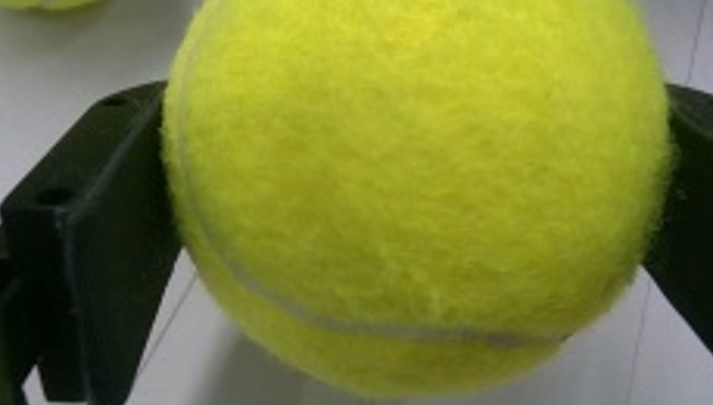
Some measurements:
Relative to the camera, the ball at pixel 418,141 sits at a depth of 0.067 meters.
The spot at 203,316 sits 0.136 meters from the camera.
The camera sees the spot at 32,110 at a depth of 0.153 meters.
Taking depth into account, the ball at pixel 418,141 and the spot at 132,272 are 0.041 meters apart.
